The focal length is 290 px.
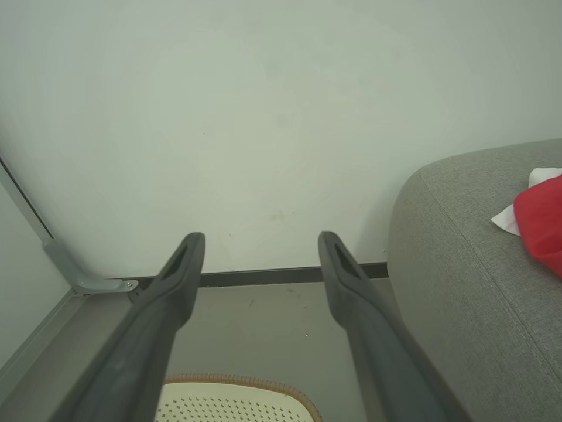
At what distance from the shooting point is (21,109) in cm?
59.6

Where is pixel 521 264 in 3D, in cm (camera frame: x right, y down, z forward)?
(21.6, 4.8, 25.1)

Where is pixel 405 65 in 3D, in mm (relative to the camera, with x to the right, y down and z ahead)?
(202, -236, 480)

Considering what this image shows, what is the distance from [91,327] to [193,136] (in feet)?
2.055

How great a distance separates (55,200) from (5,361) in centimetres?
40.9

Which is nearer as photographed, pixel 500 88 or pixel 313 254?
pixel 500 88

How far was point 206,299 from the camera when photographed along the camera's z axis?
0.778 metres

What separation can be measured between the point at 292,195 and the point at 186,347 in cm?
44.1

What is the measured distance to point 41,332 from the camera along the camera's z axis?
27.55 inches

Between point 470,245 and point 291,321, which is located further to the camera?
point 291,321

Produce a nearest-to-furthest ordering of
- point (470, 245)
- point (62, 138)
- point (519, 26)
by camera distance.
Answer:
1. point (470, 245)
2. point (519, 26)
3. point (62, 138)

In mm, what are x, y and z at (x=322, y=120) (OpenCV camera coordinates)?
(76, -168, 543)

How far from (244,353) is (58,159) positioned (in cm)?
62.7

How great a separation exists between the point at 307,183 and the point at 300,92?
17.8 centimetres

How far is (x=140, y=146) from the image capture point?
0.613 metres

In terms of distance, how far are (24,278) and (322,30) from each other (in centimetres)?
88.8

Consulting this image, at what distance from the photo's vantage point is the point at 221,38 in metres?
0.494

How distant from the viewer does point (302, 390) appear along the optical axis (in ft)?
1.708

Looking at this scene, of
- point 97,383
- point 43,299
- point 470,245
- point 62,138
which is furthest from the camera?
point 43,299

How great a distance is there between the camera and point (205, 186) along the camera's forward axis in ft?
2.125

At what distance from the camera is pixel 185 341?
2.183 ft

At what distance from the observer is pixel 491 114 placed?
49.8 cm

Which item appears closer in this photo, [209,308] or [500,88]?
[500,88]
